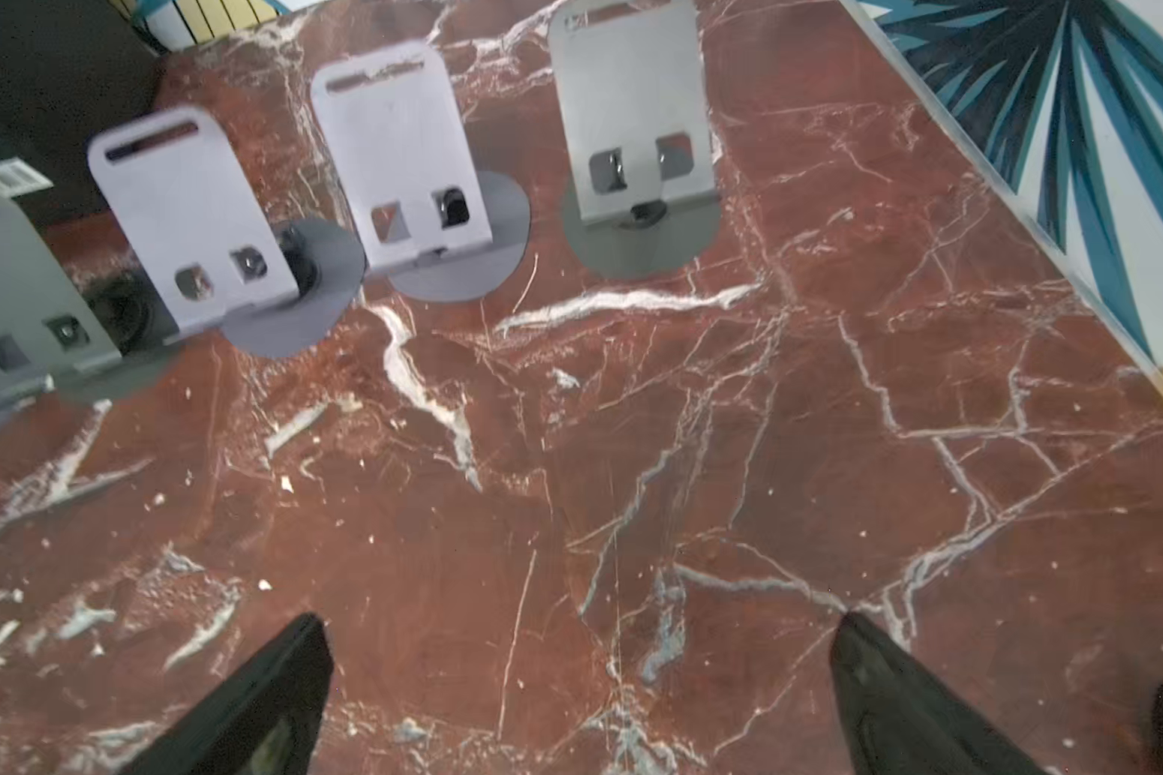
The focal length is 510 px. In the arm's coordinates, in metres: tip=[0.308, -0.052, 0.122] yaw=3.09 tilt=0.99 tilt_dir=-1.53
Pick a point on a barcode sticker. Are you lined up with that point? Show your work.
Barcode sticker: pixel (4, 177)
Where the gripper would land if lowered straight down: (616, 649)
Error right in the picture ≈ -0.348 m
Error up in the picture ≈ 0.221 m
Picture right, in the arm's axes = (cos(yaw), sin(yaw)) = (cos(3.09), sin(3.09)) = (-0.999, 0.052)
Picture up, in the arm's axes = (-sin(yaw), cos(yaw)) = (-0.052, -0.999)
Move = error right · picture right + error up · picture up = -0.348 · (-0.999, 0.052) + 0.221 · (-0.052, -0.999) = (0.336, -0.239) m
New position = tip + move = (0.308, -0.052) + (0.336, -0.239) = (0.644, -0.291) m
Length of the move = √(0.336² + (-0.239)²) = 0.412 m
Lined up (within 0.02 m)? 0.412 ≥ 0.02, so no
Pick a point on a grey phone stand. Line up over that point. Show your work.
Grey phone stand: pixel (640, 202)
Where the gripper would land if lowered straight down: (616, 649)
Error right in the picture ≈ 0.019 m
Error up in the picture ≈ 0.158 m
Picture right, in the arm's axes = (cos(yaw), sin(yaw)) = (cos(3.09), sin(3.09)) = (-0.999, 0.052)
Picture up, in the arm's axes = (-sin(yaw), cos(yaw)) = (-0.052, -0.999)
Move = error right · picture right + error up · picture up = 0.019 · (-0.999, 0.052) + 0.158 · (-0.052, -0.999) = (-0.027, -0.157) m
New position = tip + move = (0.308, -0.052) + (-0.027, -0.157) = (0.281, -0.209) m
Length of the move = √((-0.027)² + (-0.157)²) = 0.159 m
Already lined up (within 0.02 m)? 0.159 ≥ 0.02, so no
